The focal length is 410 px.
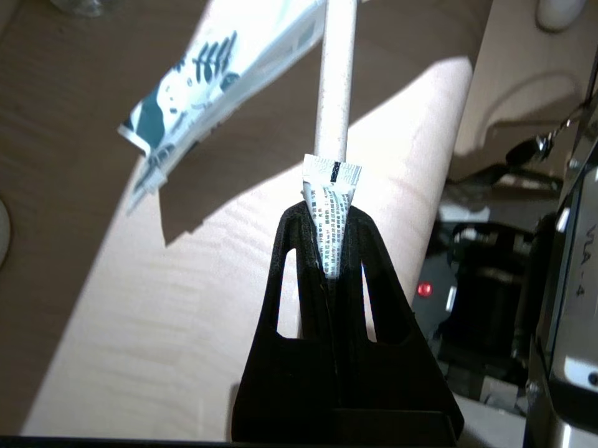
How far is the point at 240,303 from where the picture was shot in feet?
0.848

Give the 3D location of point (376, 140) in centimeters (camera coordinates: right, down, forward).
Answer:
(5.3, -5.7, 28.2)

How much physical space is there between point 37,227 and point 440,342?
712 mm

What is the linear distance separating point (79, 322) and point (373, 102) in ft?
0.815

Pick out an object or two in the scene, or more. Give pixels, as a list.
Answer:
- printed bag [203, 74]

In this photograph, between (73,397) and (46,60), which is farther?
(46,60)

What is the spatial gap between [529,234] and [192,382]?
2.469 ft

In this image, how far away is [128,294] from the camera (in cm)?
26.2

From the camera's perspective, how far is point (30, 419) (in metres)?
0.246

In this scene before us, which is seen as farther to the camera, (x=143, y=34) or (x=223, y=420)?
(x=143, y=34)

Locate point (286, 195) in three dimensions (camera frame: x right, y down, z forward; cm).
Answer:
(-0.9, -1.9, 27.5)

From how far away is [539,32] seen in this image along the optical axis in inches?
43.44

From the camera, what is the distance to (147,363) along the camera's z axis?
0.824ft

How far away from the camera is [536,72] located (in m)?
1.081

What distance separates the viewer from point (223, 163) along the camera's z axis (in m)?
0.282

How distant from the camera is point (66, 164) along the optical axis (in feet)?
0.943

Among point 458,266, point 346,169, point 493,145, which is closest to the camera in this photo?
point 346,169

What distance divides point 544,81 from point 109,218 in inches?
46.16
